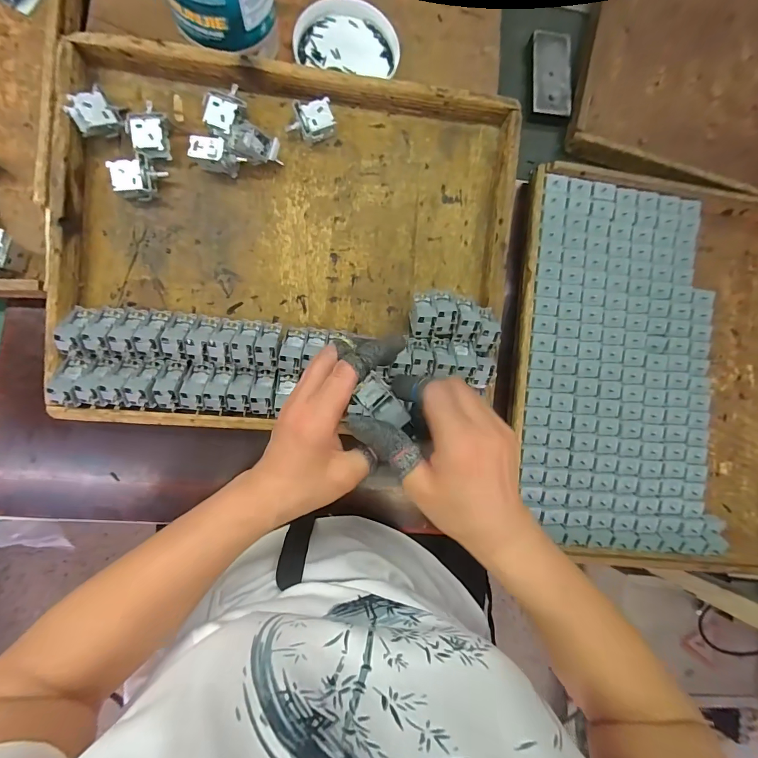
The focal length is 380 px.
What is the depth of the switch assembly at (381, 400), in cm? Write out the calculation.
Opposite edges: (360, 382), (403, 428)
Physical size ≈ 4.8 cm
Size in the image = √((403 - 360)² + (428 - 382)²) = 63 px
Distance = focal length × physical size / size in the image = 380 × 4.8 / 63 = 29.0 cm
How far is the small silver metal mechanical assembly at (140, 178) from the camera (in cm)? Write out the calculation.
Opposite edges: (109, 175), (168, 176)
Physical size ≈ 6.4 cm
Size in the image = √((168 - 109)² + (176 - 175)²) = 59 px
Distance = focal length × physical size / size in the image = 380 × 6.4 / 59 = 41.2 cm
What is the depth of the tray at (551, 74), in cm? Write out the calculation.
Opposite edges: (551, 31), (551, 115)
Physical size ≈ 11.7 cm
Size in the image = 115 - 31 = 84 px
Distance = focal length × physical size / size in the image = 380 × 11.7 / 84 = 52.9 cm
